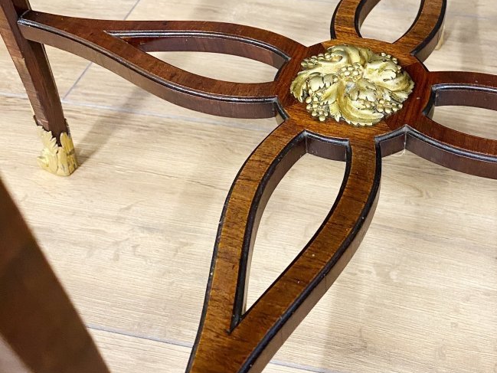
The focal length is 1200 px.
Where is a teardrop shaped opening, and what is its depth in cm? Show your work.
Location: (292, 220)
Opposite edges: (244, 312), (325, 159)
Apparent span = √((325 − 244)² + (312 − 159)²) = 173 px
Physical span ≈ 11.9 cm
Distance from the camera = focal length × physical span ÷ apparent span = 1200 × 11.9 ÷ 173 = 82.5 cm
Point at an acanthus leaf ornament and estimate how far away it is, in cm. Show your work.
Location: (352, 85)
Opposite edges: (291, 83), (413, 86)
Apparent span = √((413 − 291)² + (86 − 83)²) = 122 px
Physical span ≈ 7.5 cm
Distance from the camera = focal length × physical span ÷ apparent span = 1200 × 7.5 ÷ 122 = 73.8 cm
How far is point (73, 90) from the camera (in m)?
0.938
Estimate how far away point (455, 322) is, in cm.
75.8
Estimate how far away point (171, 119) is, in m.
0.907
